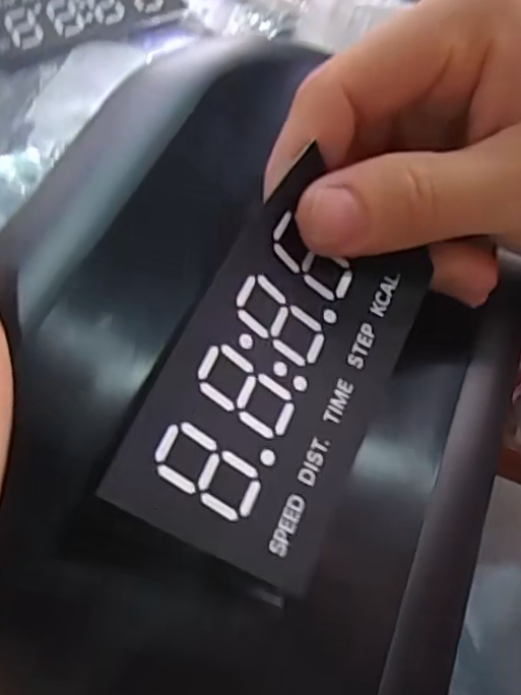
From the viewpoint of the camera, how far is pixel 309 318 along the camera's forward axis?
15.2 cm

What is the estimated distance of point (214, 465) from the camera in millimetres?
133

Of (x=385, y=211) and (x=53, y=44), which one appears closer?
(x=385, y=211)

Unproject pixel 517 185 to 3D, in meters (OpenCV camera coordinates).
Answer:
(0.059, -0.037, 0.144)

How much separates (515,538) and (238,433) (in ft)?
0.947

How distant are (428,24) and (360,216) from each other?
45 mm

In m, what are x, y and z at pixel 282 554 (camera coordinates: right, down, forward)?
(0.005, 0.044, 0.135)

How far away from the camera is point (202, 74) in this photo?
0.722 ft

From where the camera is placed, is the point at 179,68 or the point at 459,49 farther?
the point at 179,68

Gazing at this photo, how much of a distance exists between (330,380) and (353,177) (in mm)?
48

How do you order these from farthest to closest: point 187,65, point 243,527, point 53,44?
point 53,44 → point 187,65 → point 243,527

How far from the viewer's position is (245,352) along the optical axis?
0.142 metres

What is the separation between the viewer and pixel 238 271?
14.3cm

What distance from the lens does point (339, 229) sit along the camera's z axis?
5.83 inches

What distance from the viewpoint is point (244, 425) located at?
0.139 m

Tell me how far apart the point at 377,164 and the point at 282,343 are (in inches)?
1.88

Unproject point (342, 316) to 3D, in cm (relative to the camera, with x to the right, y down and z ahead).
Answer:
(2.0, -0.7, 15.5)

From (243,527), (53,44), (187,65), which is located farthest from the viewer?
(53,44)

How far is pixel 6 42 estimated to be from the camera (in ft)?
0.911

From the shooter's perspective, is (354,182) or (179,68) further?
(179,68)

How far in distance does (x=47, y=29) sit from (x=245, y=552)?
0.253 meters

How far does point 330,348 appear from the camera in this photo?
0.500 feet

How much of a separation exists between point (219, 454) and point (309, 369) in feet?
0.099
